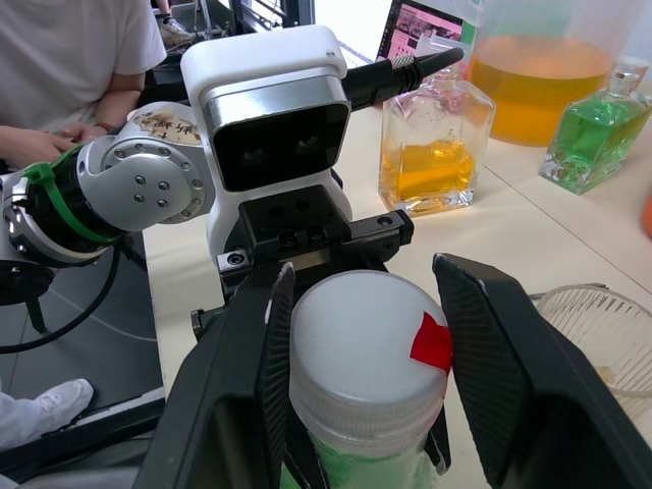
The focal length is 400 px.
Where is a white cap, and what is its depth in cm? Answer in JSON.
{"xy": [365, 397], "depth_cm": 8.1}
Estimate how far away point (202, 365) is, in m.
0.06
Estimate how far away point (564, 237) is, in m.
0.40
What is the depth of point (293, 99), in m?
0.11
